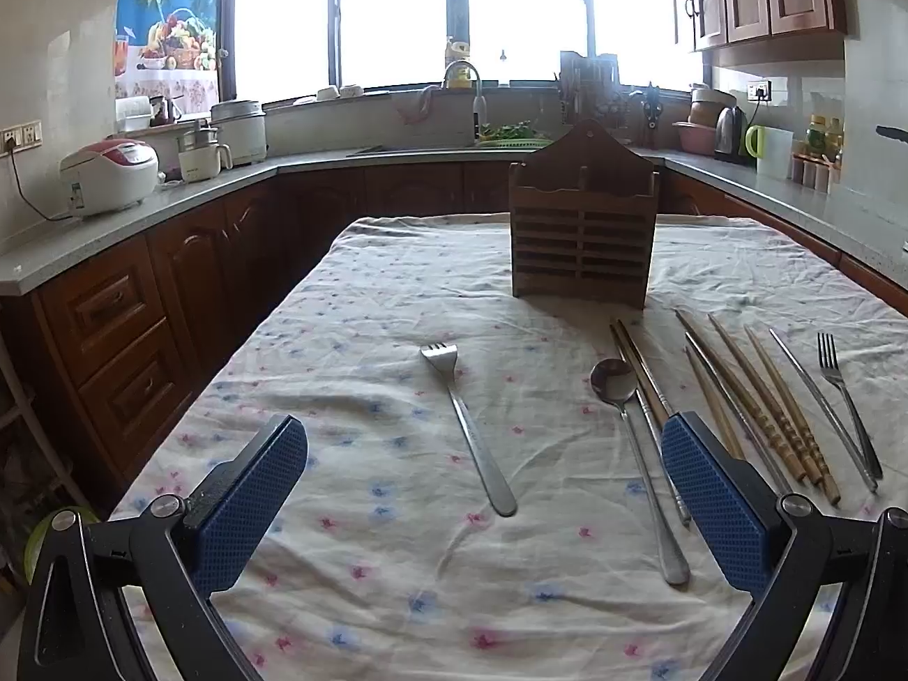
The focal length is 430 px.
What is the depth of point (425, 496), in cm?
21.2
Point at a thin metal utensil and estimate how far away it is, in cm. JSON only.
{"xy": [441, 355], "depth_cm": 32.6}
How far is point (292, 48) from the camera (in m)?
1.90
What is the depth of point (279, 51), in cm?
190.7
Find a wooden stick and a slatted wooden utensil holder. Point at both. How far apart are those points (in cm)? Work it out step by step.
Wooden stick: pixel (787, 426), depth ≈ 23.2 cm
Slatted wooden utensil holder: pixel (581, 197), depth ≈ 39.3 cm
Offset in the image plane ≈ 21.7 cm
Depth offset = 39.3 − 23.2 = 16.1 cm
Distance = √(offset in the image plane² + depth offset²) = √(21.7² + 16.1²) = 27.0 cm
